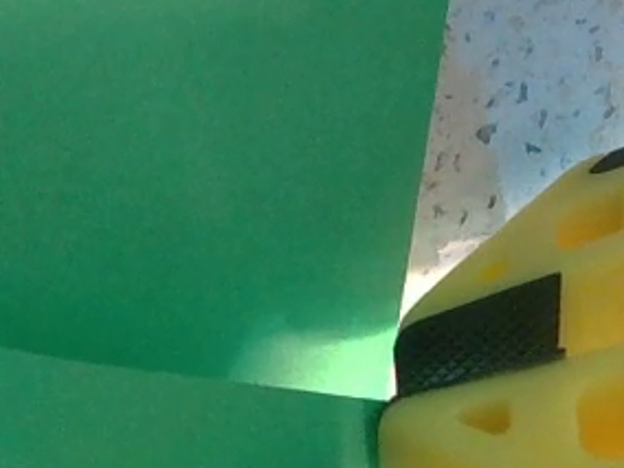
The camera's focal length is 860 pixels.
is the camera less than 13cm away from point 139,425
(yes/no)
Yes

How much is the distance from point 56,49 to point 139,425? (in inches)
About 1.6in

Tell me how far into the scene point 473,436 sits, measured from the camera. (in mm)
About 83mm

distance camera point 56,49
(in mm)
About 91mm

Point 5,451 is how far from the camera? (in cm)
About 7.8cm

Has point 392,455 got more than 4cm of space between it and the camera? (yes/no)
Yes

